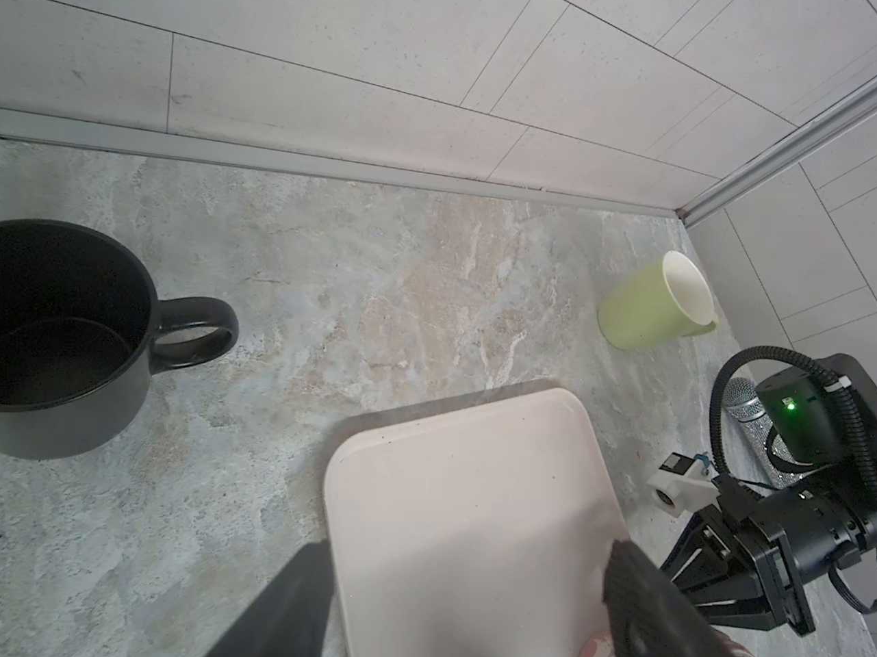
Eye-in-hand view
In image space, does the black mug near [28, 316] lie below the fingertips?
no
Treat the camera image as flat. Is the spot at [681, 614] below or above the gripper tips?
below
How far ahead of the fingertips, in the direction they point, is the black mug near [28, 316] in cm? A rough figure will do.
15
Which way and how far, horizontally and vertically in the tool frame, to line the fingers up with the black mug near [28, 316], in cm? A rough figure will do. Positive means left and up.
24, -3
